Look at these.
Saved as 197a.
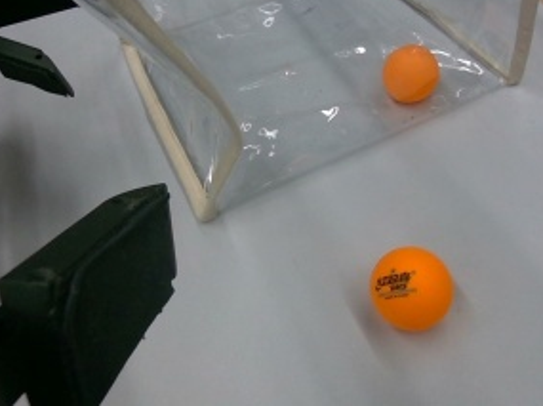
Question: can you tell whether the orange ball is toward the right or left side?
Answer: right

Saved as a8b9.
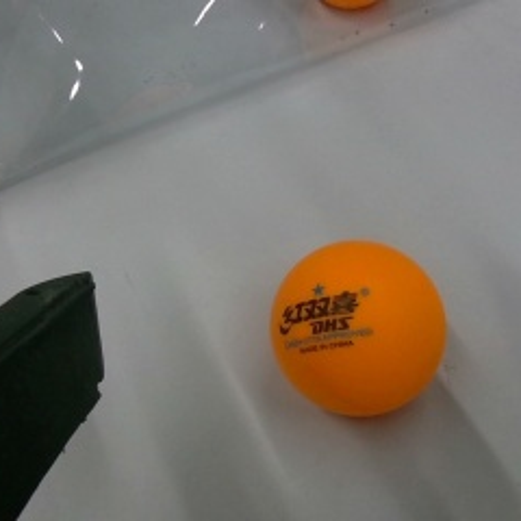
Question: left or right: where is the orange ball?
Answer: right

